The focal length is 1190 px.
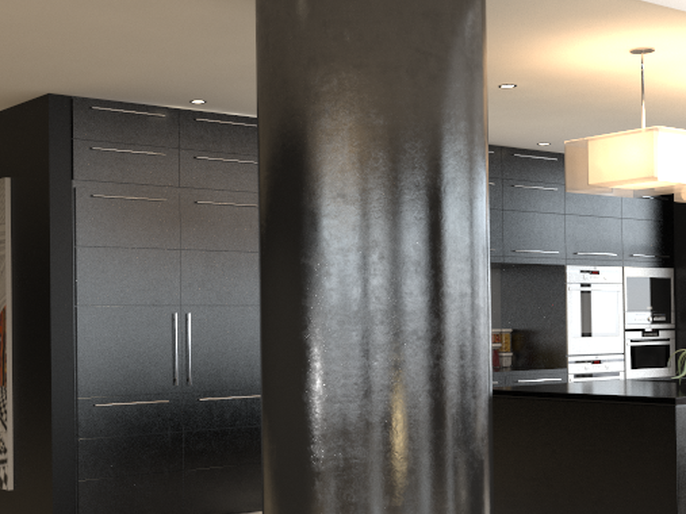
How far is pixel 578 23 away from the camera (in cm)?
548

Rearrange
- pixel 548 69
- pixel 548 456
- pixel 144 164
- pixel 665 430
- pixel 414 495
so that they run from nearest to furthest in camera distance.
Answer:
pixel 414 495 < pixel 665 430 < pixel 548 456 < pixel 548 69 < pixel 144 164

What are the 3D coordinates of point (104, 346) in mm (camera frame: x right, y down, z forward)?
(-1381, 521, 6843)

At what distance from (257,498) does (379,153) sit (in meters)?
3.71

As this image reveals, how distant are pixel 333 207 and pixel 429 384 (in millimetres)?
733

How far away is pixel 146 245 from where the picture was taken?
7064 mm

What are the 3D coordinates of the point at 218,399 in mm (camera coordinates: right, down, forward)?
(-771, 884, 7333)

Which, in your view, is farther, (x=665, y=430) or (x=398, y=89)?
(x=665, y=430)

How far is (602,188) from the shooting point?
6.22m

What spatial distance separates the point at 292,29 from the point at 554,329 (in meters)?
5.62

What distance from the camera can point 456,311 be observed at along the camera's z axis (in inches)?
173

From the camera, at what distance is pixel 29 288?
6.87 m

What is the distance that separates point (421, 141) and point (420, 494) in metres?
1.28

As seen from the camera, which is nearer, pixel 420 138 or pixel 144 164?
pixel 420 138

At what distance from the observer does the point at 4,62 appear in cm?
596

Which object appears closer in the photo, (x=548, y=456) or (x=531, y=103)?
(x=548, y=456)

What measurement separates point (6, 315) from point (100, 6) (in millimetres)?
2687

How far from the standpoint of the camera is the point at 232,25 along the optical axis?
5.34 meters

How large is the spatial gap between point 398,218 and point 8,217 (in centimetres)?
350

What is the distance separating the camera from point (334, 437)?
14.2 ft

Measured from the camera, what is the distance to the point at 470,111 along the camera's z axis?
4.48 m

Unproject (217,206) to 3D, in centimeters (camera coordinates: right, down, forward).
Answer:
(-78, -31, 741)

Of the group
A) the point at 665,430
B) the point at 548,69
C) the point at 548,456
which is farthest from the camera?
the point at 548,69
